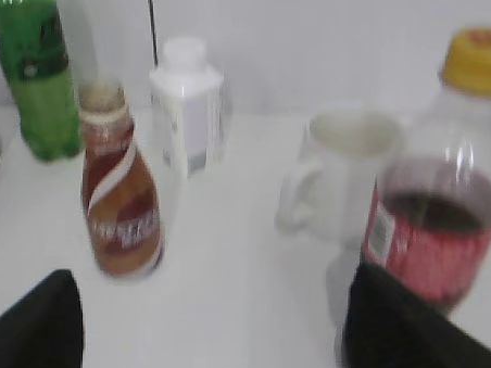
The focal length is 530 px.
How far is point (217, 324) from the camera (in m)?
0.353
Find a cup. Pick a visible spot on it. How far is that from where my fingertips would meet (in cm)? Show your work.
Where the fingertips would meet: at (218, 309), depth ≈ 12.1 cm
Cup: at (348, 146), depth ≈ 41.0 cm
Forward = object depth − fingertip depth = 41.0 − 12.1 = 28.9 cm
Right of the fingertips ≈ 9.7 cm
Down from the fingertips ≈ -6.5 cm
Distance = √(forward² + right² + down²) = √(28.9² + 9.7² + (-6.5)²) = 31.2 cm
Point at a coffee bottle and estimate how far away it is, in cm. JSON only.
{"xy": [118, 189], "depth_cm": 33.0}
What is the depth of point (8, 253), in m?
0.404
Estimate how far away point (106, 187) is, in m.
0.328
